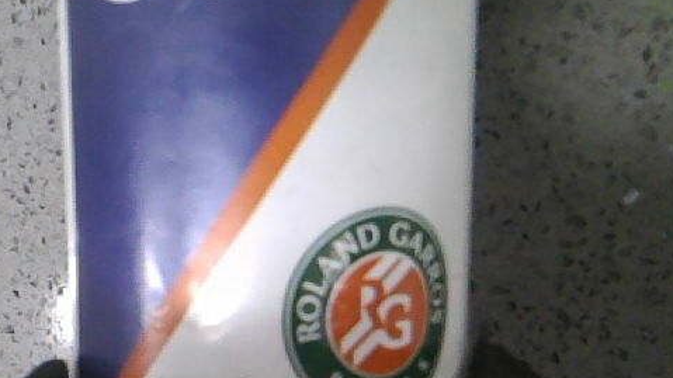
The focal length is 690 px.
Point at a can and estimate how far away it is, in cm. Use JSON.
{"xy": [270, 48], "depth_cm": 8.0}
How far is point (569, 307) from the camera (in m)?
0.157
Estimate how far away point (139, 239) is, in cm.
8.7
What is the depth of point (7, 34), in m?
0.178
